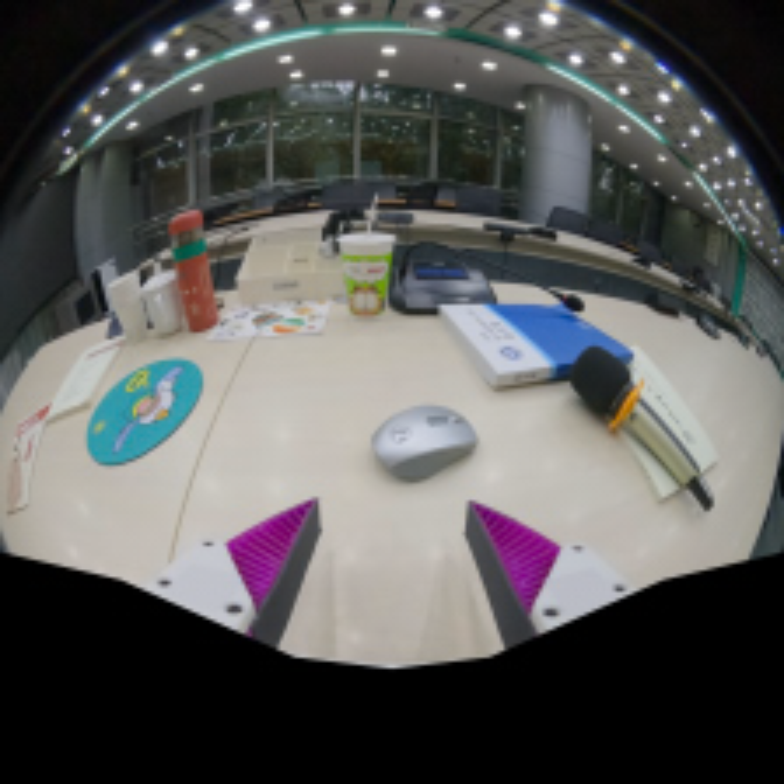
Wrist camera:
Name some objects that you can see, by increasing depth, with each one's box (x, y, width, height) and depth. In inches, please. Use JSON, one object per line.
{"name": "silver computer mouse", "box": [371, 406, 109, 77], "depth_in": 9.9}
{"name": "black microphone", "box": [570, 346, 144, 165], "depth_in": 11.6}
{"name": "red bottle", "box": [168, 210, 49, 122], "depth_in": 14.2}
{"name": "blue and white box", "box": [441, 304, 193, 84], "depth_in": 15.7}
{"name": "white mug", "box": [140, 273, 42, 63], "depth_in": 16.2}
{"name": "green and white cup", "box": [340, 231, 56, 87], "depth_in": 16.4}
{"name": "black microphone", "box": [546, 287, 38, 25], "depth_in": 19.2}
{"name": "white paper", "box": [252, 301, 77, 35], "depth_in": 19.9}
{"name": "sticker sheet", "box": [206, 301, 123, 39], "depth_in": 20.0}
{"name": "beige cardboard box", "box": [238, 238, 108, 66], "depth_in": 21.6}

